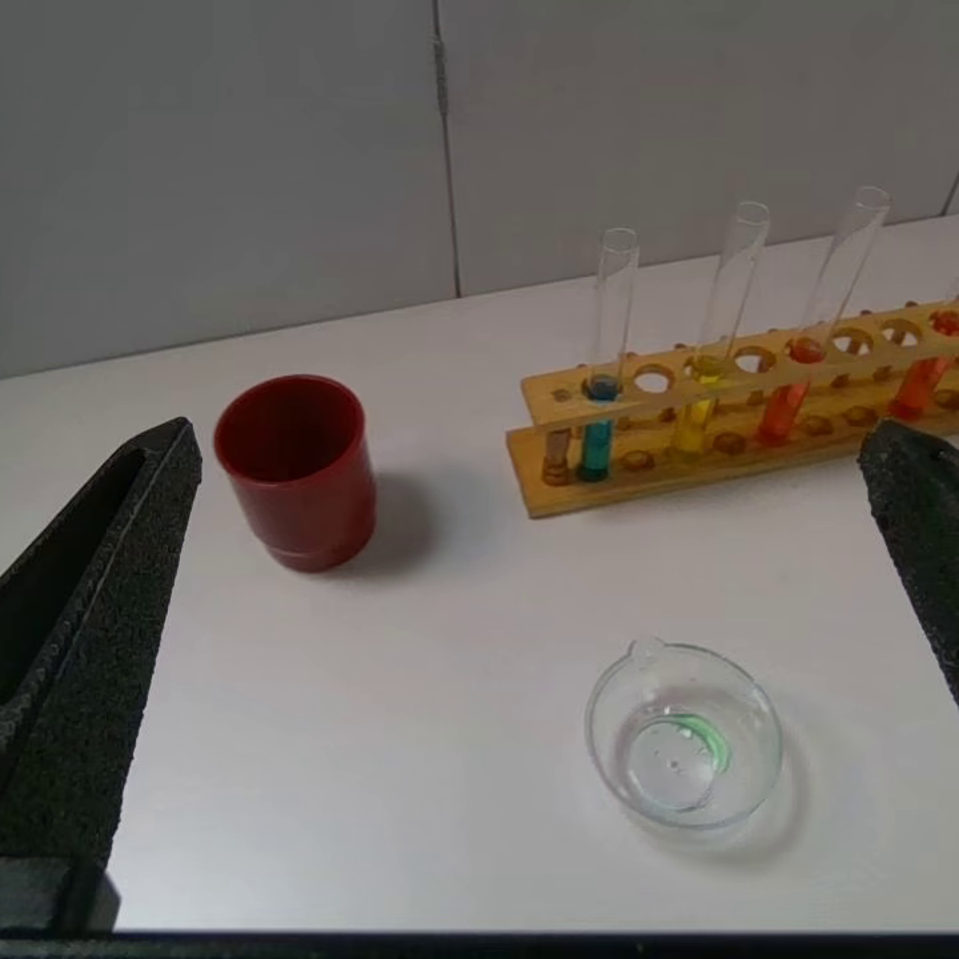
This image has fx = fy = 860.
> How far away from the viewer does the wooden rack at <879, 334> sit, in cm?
47.3
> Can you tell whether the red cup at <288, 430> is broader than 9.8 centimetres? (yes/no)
No
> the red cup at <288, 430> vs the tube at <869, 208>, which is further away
red cup
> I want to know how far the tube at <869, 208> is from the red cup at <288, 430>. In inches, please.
12.9
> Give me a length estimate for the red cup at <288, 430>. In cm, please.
11.1
